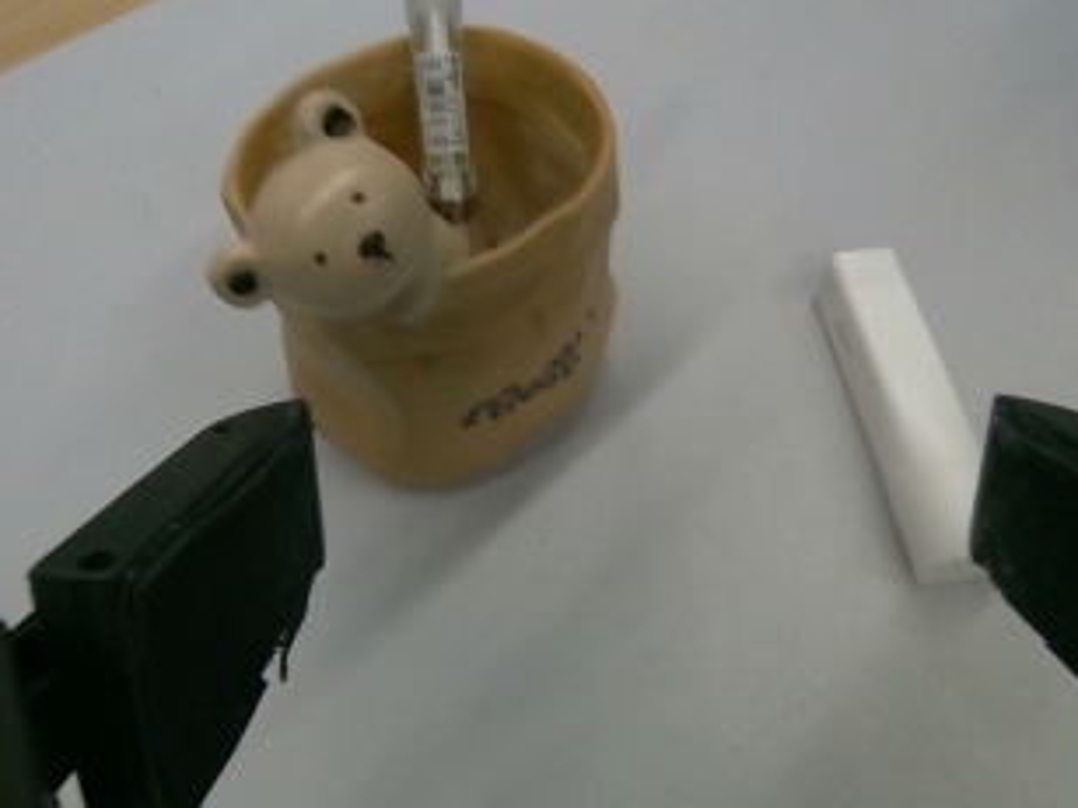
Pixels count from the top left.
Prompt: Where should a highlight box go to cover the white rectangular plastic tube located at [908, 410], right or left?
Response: right

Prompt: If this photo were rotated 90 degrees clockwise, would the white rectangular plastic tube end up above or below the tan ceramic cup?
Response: below

